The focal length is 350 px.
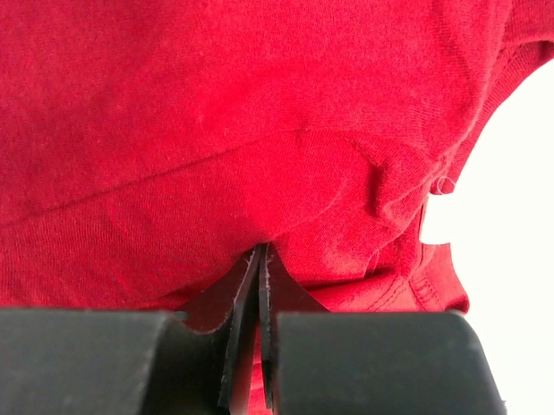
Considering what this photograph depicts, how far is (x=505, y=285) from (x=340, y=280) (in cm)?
13.5

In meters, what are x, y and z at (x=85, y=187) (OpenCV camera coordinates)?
(-0.062, -0.007, 0.113)

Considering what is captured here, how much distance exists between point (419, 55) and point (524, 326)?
0.785 feet

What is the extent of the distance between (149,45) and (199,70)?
0.015 meters

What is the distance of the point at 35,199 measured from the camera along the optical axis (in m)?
0.112

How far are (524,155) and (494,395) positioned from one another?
0.541 ft

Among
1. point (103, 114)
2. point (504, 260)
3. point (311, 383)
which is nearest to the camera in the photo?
point (311, 383)

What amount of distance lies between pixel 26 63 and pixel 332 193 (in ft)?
0.331

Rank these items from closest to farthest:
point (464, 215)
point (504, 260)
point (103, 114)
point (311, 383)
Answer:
point (311, 383) → point (103, 114) → point (464, 215) → point (504, 260)

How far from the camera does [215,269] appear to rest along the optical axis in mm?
135

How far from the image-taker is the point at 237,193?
12.1 cm

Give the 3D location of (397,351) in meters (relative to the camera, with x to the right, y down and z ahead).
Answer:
(0.011, 0.013, 0.032)

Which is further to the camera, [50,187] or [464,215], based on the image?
[464,215]

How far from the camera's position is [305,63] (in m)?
0.108

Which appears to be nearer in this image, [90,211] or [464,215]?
[90,211]

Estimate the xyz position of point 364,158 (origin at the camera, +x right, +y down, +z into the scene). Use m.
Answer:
(0.032, -0.018, 0.127)

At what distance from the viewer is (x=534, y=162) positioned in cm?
16.3

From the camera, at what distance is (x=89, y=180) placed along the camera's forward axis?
112 millimetres

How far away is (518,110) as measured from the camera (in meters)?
0.144

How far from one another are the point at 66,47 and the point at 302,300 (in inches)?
3.68

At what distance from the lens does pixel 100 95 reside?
103mm

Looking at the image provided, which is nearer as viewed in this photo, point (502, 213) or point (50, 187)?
point (50, 187)

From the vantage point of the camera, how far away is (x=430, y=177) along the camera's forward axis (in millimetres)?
136
